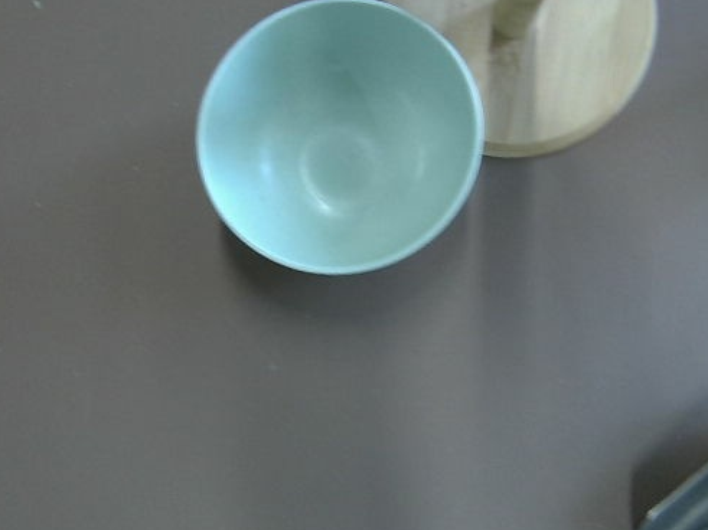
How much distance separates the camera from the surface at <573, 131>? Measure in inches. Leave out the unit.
14.1
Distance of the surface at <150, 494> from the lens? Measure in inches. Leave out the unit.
14.6
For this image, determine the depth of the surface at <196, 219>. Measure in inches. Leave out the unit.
14.9
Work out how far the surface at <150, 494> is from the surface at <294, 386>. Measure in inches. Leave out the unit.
3.9
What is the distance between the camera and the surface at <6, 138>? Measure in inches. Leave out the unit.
15.4
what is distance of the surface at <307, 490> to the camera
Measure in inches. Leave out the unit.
14.3
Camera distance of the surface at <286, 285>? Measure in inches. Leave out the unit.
14.6
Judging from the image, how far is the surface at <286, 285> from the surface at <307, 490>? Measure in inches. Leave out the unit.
4.4
